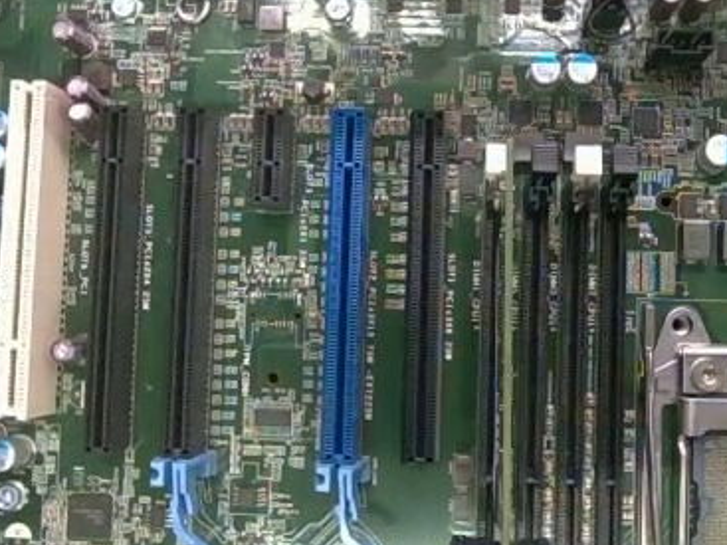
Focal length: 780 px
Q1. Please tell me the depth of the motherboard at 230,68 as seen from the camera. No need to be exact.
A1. 0.22 meters.

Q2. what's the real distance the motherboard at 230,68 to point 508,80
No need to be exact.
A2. 0.08 meters.

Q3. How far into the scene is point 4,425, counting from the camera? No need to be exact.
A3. 0.22 meters.

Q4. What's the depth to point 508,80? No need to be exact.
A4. 0.21 meters.

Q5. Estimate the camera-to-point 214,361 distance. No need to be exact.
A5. 0.21 meters.

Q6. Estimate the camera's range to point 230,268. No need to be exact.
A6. 0.21 meters.

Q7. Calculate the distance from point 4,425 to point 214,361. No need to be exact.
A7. 0.06 meters.

